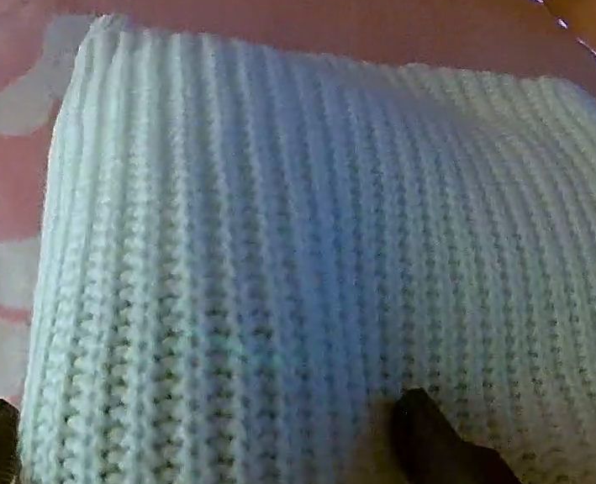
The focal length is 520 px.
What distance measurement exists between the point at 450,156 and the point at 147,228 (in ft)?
0.318

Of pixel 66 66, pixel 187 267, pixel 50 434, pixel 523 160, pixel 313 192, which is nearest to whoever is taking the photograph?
pixel 50 434

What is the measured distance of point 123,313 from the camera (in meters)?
0.100

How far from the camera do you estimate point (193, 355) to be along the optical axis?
3.82 inches

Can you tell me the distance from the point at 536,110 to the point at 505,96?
1.4cm

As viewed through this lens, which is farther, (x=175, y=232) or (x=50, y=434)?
(x=175, y=232)

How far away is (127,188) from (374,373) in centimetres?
7.2

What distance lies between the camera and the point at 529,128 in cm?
17.7

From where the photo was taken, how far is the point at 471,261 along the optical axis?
13.7cm

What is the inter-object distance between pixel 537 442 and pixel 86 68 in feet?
0.555

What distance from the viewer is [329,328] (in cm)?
11.2

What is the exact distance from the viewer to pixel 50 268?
0.357 ft

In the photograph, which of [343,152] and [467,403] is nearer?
[467,403]

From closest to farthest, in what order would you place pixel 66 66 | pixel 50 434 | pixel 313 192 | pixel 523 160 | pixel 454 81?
pixel 50 434
pixel 313 192
pixel 523 160
pixel 454 81
pixel 66 66

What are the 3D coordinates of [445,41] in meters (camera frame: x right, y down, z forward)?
(0.104, -0.134, 0.324)

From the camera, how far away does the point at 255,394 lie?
0.097m

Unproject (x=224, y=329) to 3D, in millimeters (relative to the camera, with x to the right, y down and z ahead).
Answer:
(-15, 17, 101)

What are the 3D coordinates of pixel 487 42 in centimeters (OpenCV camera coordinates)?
(14.1, -14.2, 33.7)

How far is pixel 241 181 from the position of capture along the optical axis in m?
0.123

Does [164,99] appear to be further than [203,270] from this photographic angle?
Yes

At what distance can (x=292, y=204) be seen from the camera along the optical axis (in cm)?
12.5

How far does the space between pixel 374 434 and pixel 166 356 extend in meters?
0.047
